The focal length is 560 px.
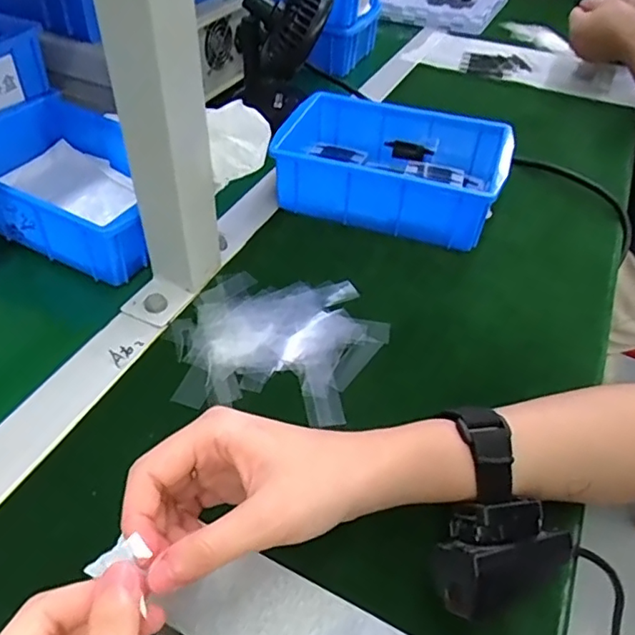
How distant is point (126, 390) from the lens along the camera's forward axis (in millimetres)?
377

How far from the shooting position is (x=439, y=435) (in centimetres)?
28.0

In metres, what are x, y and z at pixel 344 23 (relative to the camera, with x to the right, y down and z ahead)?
(0.036, -0.390, 0.746)

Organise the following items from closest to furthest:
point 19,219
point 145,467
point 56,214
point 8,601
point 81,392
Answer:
point 145,467 → point 8,601 → point 81,392 → point 56,214 → point 19,219

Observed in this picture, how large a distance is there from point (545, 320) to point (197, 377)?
275 mm

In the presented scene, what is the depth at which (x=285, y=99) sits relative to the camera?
677 millimetres

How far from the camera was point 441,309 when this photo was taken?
1.492 ft

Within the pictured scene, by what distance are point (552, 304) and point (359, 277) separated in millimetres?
161

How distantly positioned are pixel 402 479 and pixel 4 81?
0.51 metres

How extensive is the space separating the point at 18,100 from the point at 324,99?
0.30m

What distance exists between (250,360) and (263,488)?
168mm

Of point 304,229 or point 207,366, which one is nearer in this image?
point 207,366

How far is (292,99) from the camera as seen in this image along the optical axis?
2.214 feet

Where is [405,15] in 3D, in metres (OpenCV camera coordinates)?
(0.156, -0.537, 1.001)

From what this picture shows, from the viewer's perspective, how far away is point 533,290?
47.7cm

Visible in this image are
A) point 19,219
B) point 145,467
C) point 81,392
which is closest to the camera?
point 145,467

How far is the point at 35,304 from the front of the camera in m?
0.77

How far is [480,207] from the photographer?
18.38 inches

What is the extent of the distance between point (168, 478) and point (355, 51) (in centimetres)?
73.6

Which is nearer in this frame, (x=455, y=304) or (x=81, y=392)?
(x=81, y=392)

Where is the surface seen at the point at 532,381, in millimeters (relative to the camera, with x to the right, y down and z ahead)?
(156, 46, 408)

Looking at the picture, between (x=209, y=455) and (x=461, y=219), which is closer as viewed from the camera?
(x=209, y=455)

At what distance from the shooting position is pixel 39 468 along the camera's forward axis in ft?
1.11
